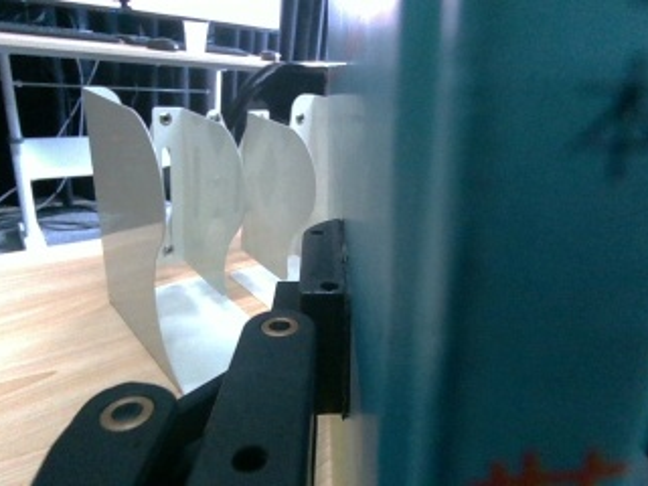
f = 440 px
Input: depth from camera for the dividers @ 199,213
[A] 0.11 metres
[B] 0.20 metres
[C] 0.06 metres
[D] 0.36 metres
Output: D
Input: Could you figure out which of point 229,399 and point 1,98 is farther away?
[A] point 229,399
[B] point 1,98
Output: B
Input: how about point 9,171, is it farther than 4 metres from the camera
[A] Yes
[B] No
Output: B
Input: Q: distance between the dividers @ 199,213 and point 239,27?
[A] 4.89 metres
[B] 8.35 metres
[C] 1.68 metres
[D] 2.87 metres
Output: C
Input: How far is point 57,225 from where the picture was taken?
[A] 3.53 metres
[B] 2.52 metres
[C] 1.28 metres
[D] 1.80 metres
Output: D
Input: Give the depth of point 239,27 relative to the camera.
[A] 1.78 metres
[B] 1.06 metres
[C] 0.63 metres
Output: A
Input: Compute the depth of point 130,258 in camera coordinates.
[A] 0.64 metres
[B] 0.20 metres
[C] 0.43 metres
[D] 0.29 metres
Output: D
